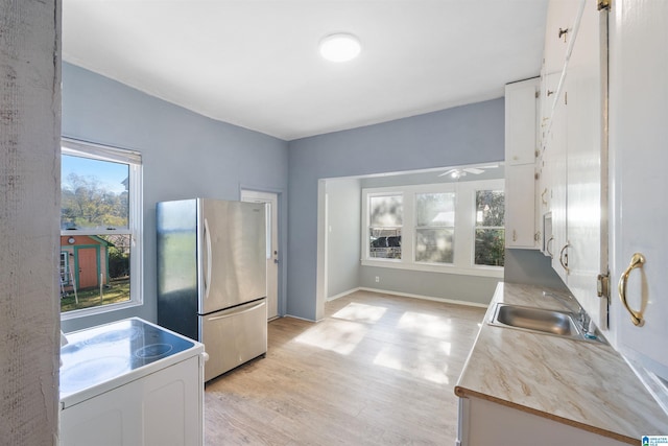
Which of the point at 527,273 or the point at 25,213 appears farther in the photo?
the point at 527,273

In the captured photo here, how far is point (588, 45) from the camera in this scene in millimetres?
811

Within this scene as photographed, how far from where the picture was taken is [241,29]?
6.31 ft

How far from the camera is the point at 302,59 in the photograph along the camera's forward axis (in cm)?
227

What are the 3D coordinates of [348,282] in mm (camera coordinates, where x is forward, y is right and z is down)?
(6066, 291, 1227)

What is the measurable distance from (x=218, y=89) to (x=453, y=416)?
339 centimetres

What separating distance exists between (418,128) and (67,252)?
11.5 feet

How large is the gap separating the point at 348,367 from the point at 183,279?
1786mm

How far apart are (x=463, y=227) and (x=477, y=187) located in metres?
0.73

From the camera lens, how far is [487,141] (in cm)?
299

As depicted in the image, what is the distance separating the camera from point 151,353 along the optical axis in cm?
153

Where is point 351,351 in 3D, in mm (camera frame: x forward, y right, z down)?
(3299, 193, 1440)

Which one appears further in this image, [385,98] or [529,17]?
[385,98]

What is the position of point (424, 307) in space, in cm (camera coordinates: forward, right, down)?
(503, 154, 145)

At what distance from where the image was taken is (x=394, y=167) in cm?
357

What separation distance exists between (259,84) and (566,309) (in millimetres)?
3013

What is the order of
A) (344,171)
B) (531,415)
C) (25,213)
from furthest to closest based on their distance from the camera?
(344,171) > (531,415) > (25,213)

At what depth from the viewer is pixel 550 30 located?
1.62 meters

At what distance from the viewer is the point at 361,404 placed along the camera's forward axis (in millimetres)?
2340

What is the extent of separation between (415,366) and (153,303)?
265cm

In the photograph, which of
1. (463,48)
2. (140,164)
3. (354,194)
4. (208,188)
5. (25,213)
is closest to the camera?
(25,213)

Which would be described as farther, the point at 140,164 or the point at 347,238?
the point at 347,238

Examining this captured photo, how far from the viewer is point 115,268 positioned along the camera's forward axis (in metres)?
2.61
